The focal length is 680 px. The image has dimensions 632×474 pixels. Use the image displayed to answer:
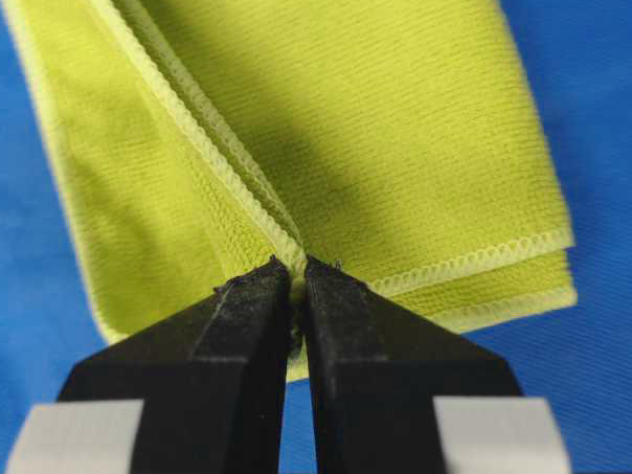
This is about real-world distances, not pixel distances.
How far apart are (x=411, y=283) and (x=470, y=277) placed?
0.016 meters

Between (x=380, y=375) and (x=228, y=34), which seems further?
(x=228, y=34)

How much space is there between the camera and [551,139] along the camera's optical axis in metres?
0.192

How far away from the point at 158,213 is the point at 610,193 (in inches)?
4.98

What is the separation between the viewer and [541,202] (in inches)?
7.24

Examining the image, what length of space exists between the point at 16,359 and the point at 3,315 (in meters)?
0.014

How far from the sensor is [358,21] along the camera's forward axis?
0.621ft

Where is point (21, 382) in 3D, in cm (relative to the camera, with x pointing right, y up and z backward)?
(-8.9, -4.4, -20.3)

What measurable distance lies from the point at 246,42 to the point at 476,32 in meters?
0.063

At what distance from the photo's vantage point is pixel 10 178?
0.200m

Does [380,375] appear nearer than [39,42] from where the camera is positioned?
Yes

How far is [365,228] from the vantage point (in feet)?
0.615

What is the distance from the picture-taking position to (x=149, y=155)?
0.192 metres

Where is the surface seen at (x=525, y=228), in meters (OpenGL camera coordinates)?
(0.056, 0.002, -0.184)

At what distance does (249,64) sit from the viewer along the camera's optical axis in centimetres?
19.3

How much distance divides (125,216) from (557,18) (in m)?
0.134

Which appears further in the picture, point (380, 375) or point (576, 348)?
point (576, 348)

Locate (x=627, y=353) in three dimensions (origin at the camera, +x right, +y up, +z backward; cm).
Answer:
(8.6, -3.2, -18.8)

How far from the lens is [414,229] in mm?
187

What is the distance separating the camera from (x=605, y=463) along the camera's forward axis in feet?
0.613

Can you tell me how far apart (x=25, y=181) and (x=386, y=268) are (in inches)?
4.30
